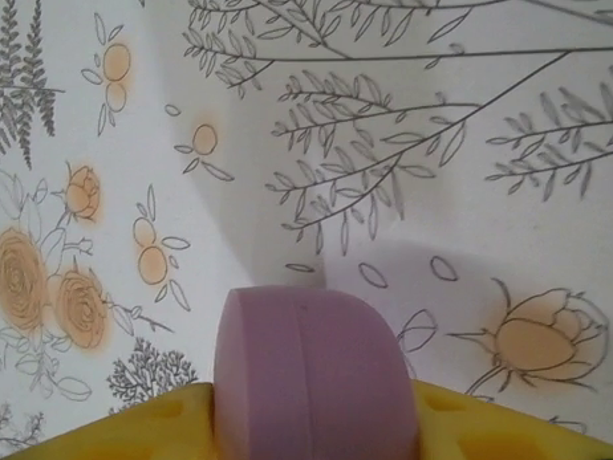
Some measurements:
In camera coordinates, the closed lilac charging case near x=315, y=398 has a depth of 7.5 cm.
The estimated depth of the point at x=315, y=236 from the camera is 11.9 cm.
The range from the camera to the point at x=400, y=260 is 10.8 cm.
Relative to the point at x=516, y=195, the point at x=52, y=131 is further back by 8.0 cm.
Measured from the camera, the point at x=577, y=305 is 9.1 cm away.
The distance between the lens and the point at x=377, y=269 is 11.1 cm.
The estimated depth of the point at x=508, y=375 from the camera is 9.9 cm.
